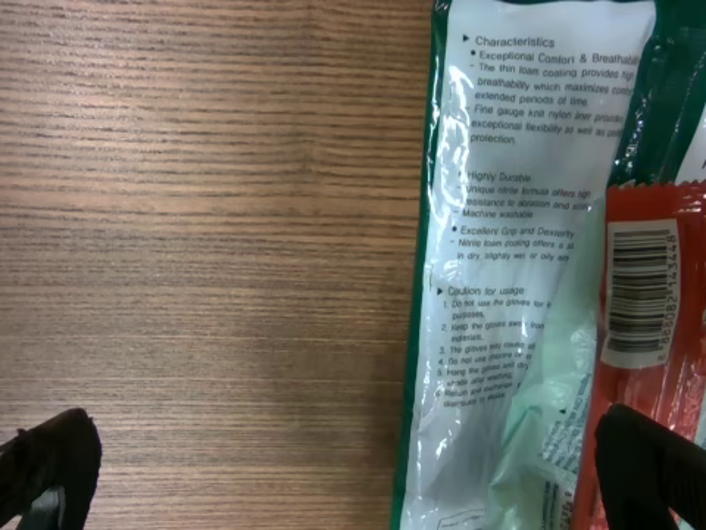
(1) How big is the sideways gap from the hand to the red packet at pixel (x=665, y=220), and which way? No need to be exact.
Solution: 3 inches right
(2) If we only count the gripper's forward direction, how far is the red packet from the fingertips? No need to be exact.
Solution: around 1 inch
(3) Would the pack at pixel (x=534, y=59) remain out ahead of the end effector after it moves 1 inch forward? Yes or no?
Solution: yes
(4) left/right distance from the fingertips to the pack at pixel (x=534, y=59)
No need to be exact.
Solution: 2 inches right
